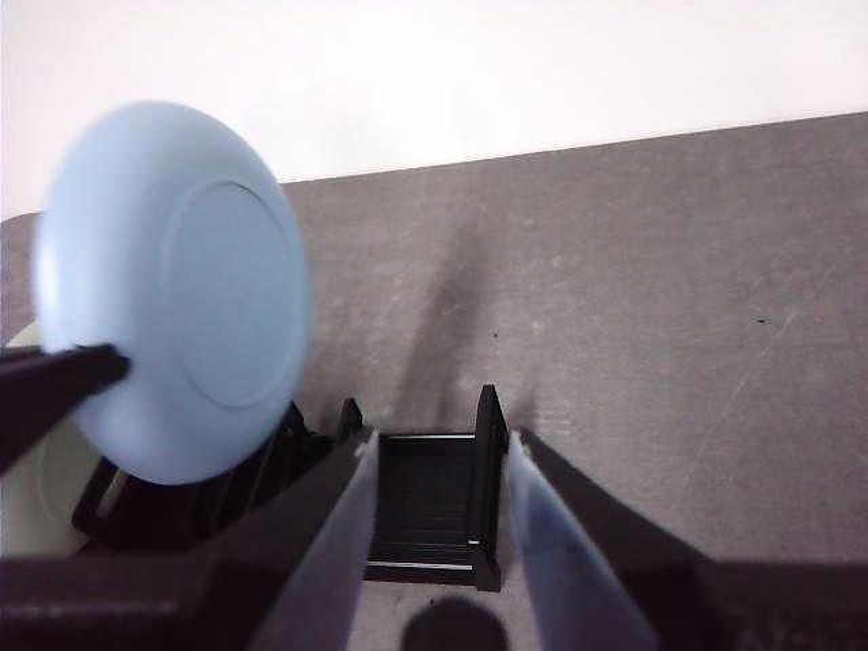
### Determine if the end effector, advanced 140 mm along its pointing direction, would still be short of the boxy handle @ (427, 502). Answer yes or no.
Yes

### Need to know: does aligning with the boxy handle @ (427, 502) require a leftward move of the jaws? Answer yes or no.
Yes

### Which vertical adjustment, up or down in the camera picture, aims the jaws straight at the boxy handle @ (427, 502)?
Down

